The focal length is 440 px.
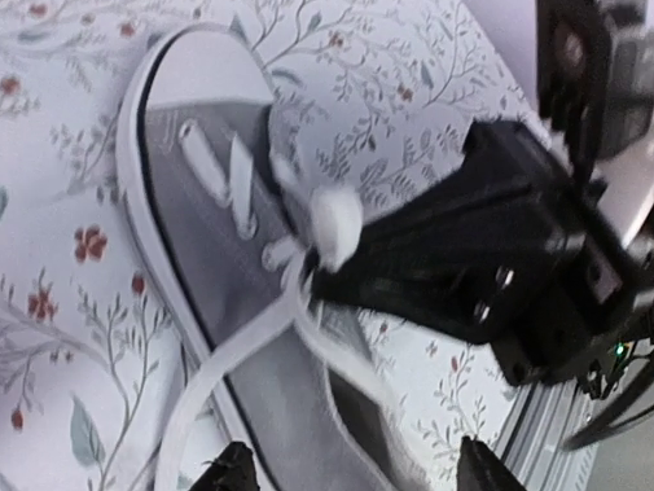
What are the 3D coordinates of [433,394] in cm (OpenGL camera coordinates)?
(7.0, -9.9, -27.7)

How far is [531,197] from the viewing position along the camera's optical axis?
0.446ft

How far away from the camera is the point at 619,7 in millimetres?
78

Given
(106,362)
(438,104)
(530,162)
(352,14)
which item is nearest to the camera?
(530,162)

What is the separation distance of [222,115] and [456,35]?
382 mm

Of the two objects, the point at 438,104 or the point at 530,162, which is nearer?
the point at 530,162

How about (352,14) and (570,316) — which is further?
(352,14)

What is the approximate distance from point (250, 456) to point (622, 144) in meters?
0.127

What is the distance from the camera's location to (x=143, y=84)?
183 mm

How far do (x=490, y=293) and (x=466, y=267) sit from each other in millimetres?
20

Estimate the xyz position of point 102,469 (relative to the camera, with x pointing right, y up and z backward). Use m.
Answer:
(-0.096, -0.095, -0.156)

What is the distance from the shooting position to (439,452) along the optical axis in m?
0.265

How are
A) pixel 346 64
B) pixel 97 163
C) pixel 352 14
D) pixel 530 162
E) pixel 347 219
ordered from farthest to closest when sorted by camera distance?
pixel 352 14, pixel 346 64, pixel 97 163, pixel 530 162, pixel 347 219

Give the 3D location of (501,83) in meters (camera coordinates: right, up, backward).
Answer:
(0.214, 0.200, -0.490)

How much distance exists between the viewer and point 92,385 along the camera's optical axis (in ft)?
0.542

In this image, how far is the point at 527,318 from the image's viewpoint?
0.150 meters

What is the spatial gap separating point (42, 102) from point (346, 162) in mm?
190

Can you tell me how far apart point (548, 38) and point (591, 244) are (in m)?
0.069

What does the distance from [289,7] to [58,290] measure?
257 mm

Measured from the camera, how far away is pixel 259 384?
17.6cm

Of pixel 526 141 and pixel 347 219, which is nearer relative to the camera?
pixel 347 219

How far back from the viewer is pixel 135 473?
163 millimetres

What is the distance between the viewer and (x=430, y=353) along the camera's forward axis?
0.286 m
